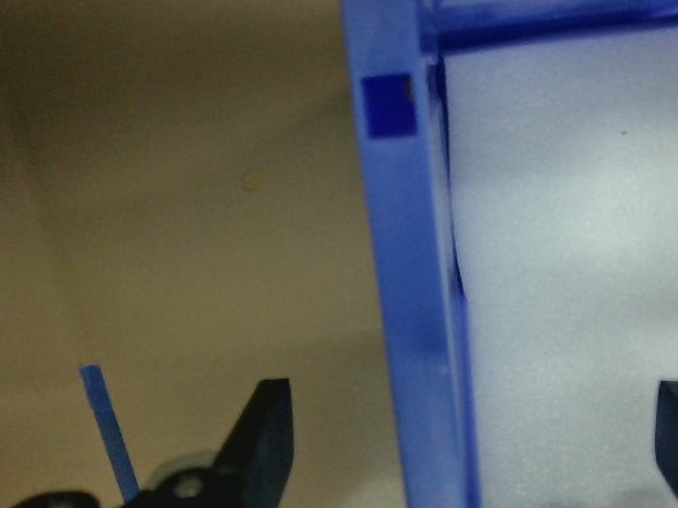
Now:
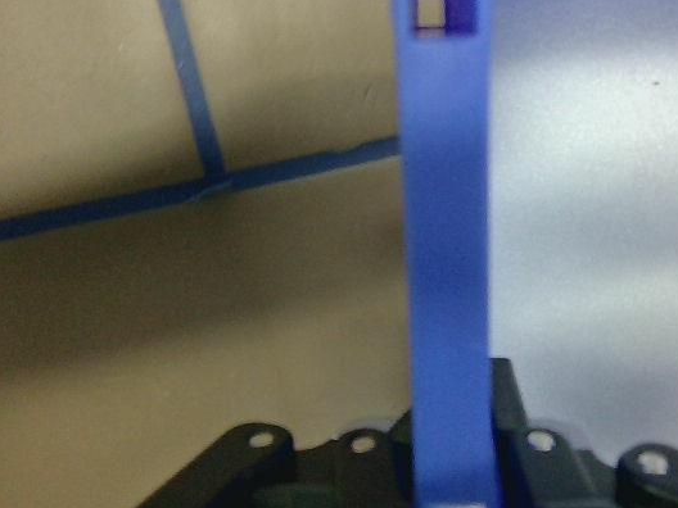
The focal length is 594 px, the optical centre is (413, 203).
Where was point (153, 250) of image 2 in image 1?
out of view
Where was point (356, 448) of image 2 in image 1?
on the gripper
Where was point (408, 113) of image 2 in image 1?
moved
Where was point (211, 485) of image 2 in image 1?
on the gripper
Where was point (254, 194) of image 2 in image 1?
out of view
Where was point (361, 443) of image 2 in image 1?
on the gripper
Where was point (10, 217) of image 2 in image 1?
out of view
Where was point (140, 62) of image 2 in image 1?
out of view
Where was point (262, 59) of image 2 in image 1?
out of view
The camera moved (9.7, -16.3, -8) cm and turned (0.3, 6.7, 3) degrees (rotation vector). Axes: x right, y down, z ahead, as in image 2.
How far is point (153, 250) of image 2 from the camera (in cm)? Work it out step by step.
In image 1: out of view, so can't triangulate
Depth by eye: about 28.8 cm
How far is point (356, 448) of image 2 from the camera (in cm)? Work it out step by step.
In image 1: it moves with the camera, so can't triangulate
Depth by eye: about 11.2 cm
